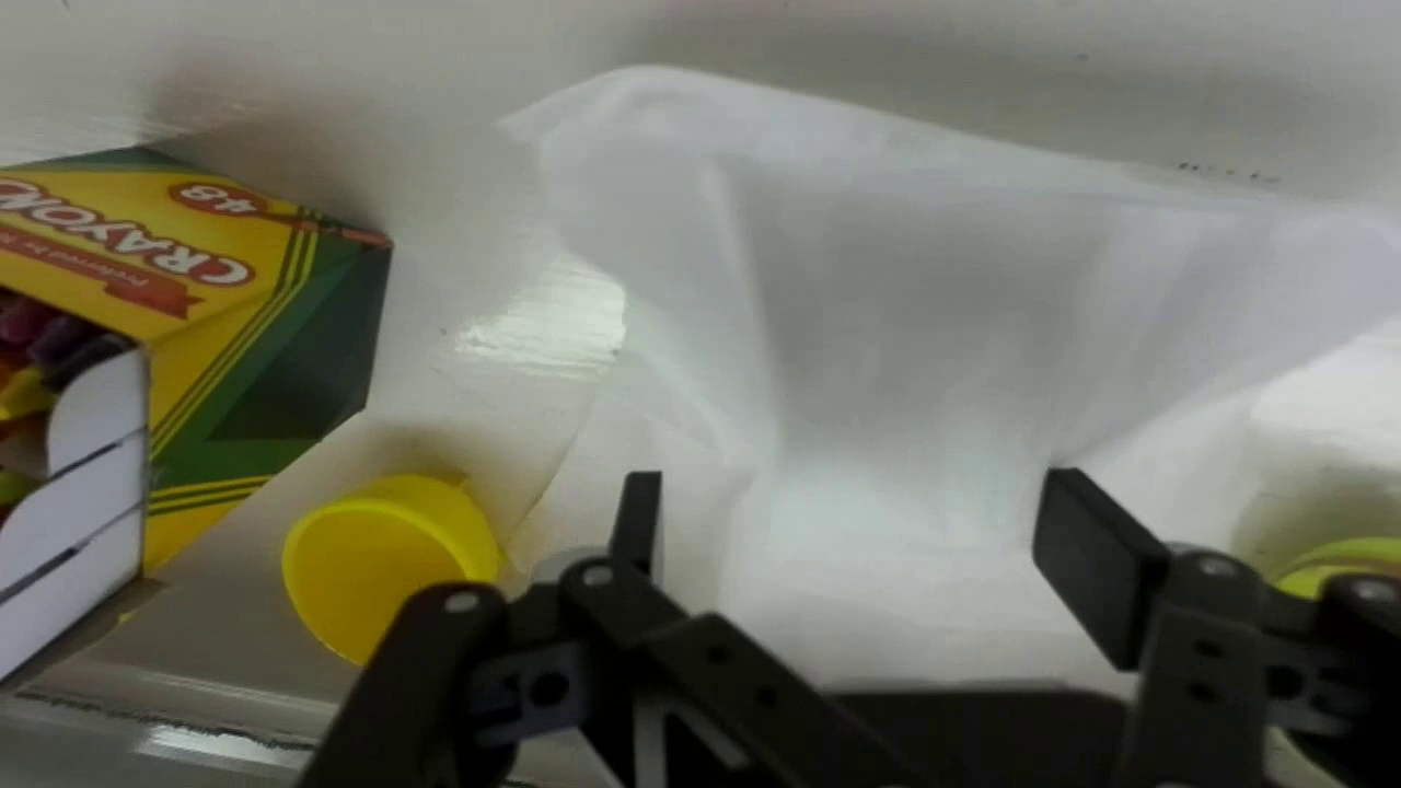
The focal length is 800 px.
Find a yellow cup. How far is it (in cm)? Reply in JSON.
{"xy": [382, 548], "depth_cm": 24.1}
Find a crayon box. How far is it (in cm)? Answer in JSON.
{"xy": [275, 338], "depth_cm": 18.1}
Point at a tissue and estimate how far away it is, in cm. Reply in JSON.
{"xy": [907, 328], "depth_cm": 20.5}
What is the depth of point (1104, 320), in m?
0.197
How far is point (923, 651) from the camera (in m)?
0.245
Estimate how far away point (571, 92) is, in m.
0.196
